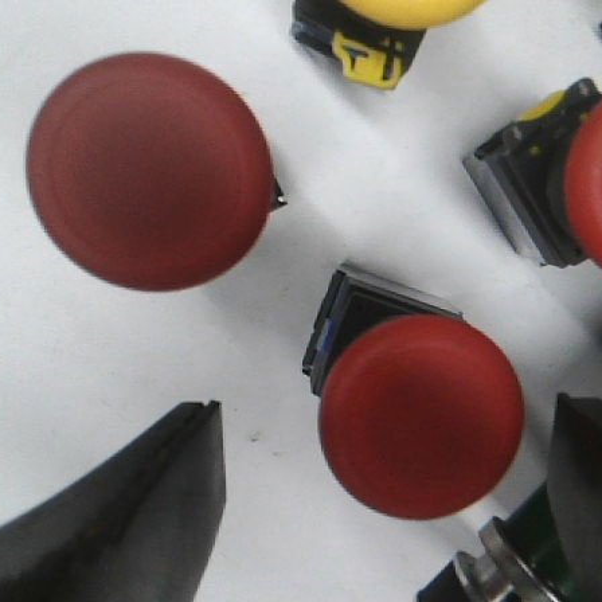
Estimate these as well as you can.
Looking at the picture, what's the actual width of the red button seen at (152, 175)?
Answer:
3.8 cm, roughly.
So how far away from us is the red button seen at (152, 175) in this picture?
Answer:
I'd say 10.6 cm.
